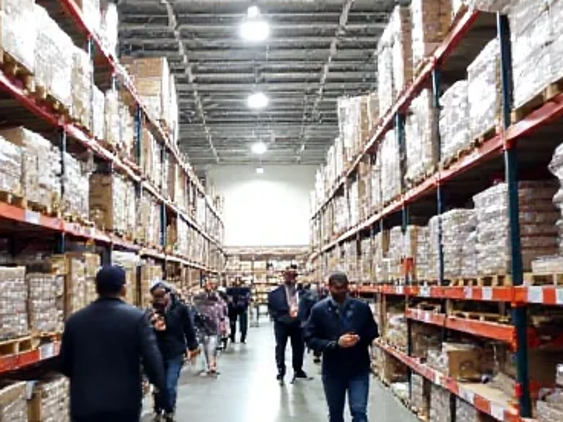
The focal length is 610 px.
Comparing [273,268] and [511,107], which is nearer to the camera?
[511,107]

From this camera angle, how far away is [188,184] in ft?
53.1

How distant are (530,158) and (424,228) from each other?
1.77m

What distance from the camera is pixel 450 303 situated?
23.2 feet

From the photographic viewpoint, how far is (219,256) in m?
24.2

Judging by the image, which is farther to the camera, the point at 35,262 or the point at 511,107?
the point at 35,262

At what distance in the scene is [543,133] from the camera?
192 inches

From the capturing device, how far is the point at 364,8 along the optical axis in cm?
1351

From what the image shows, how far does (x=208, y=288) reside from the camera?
16.7 m

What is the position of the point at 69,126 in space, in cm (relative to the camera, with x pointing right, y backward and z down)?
(-213, -626, -83)

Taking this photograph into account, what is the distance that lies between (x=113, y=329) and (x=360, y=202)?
7946 millimetres

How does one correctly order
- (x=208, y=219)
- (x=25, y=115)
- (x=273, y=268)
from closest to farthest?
(x=25, y=115) → (x=208, y=219) → (x=273, y=268)

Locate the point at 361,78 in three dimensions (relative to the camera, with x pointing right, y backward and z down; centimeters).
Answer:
(230, -1801, -372)

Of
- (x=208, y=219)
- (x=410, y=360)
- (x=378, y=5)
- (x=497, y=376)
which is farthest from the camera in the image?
(x=208, y=219)

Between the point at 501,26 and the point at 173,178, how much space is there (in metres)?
9.47

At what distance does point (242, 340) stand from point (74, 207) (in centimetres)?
1185

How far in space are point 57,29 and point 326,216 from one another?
11.9 metres

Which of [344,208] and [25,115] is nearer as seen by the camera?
[25,115]

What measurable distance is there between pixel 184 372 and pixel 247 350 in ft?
12.7

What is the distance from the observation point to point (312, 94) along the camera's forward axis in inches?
778

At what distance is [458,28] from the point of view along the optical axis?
18.2 ft

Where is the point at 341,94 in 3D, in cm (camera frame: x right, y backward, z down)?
(188, -1956, -358)

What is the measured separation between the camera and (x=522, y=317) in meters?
4.54
